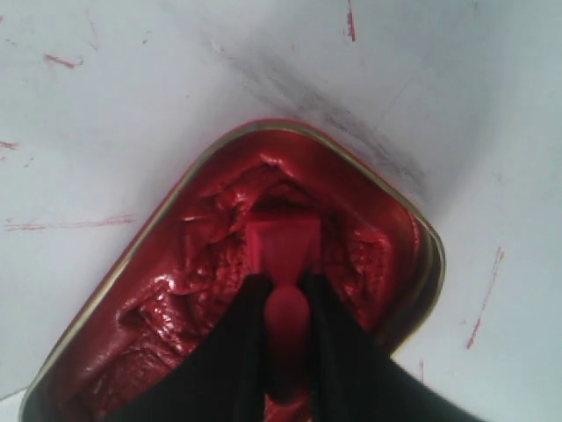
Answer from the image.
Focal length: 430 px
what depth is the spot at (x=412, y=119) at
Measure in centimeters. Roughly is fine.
Roughly 14 cm from the viewpoint.
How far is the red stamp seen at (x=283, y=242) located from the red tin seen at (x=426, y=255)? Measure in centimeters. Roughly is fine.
That's roughly 6 cm.
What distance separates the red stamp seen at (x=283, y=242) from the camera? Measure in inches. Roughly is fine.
It's 4 in away.
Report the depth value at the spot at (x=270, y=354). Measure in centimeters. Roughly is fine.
Approximately 10 cm.
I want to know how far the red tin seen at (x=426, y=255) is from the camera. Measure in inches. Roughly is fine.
About 6 in.
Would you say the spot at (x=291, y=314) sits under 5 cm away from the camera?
No.
